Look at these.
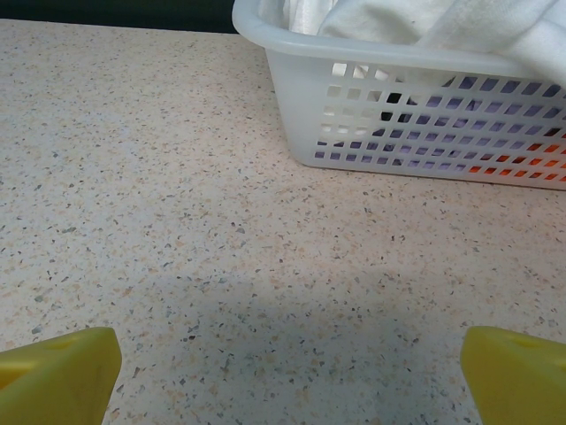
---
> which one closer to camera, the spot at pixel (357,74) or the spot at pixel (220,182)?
Closer: the spot at pixel (357,74)
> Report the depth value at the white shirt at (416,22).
About 16 cm from the camera.
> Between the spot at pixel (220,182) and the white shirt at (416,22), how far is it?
15 cm or so.
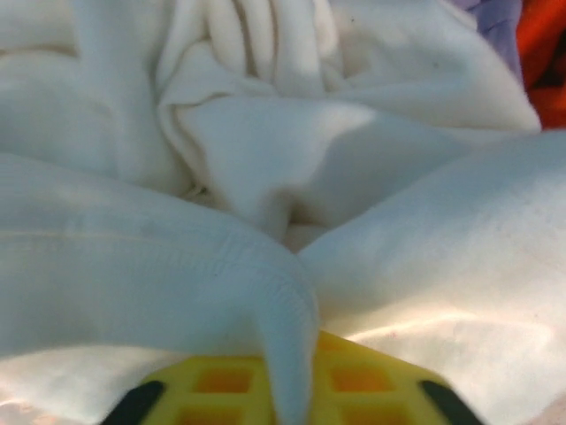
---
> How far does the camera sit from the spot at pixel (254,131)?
10 cm or so.
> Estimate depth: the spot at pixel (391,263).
I'd say 8 cm.
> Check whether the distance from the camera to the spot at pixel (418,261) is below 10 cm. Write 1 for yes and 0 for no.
1
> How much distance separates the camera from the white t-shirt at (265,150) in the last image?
9 cm or so.
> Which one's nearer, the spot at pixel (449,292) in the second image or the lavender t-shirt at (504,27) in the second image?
Looks like the spot at pixel (449,292) in the second image.
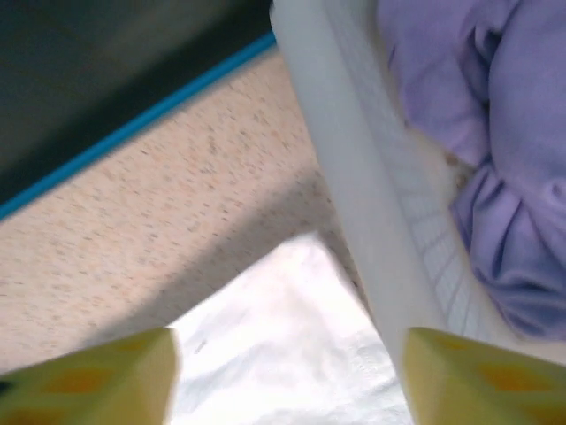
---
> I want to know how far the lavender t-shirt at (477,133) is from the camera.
15 cm.
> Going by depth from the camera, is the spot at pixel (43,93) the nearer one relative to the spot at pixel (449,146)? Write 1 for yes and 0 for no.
0
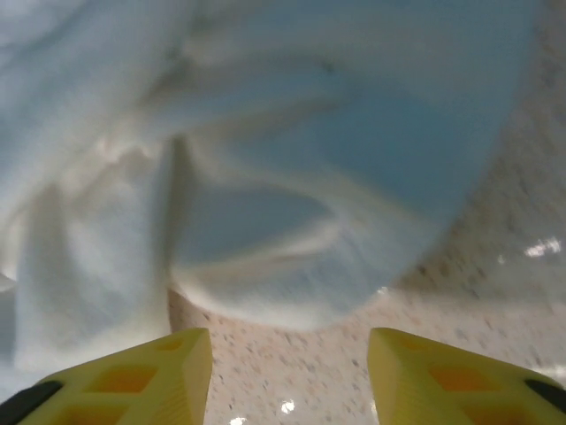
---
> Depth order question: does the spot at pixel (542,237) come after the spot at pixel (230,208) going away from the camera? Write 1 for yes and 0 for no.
0
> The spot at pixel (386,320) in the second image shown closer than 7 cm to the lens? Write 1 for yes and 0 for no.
0
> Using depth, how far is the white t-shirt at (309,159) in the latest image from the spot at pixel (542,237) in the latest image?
Best guess: 6 cm.
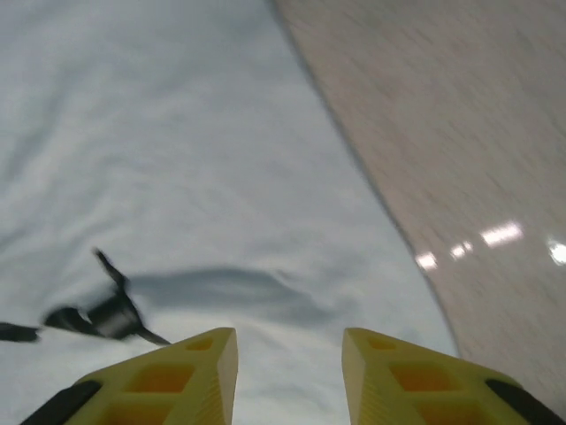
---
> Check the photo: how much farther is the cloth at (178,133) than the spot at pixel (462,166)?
Close to 3 cm.
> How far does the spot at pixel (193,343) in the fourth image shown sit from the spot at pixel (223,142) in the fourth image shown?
That's roughly 5 cm.
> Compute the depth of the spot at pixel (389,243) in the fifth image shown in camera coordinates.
22 cm, roughly.
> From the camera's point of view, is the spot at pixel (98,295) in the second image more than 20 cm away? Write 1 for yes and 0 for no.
0
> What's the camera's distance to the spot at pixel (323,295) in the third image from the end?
It's 21 cm away.
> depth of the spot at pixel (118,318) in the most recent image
28 cm or so.
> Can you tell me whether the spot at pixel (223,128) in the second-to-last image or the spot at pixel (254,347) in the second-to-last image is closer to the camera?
It looks like the spot at pixel (223,128) in the second-to-last image is nearer.
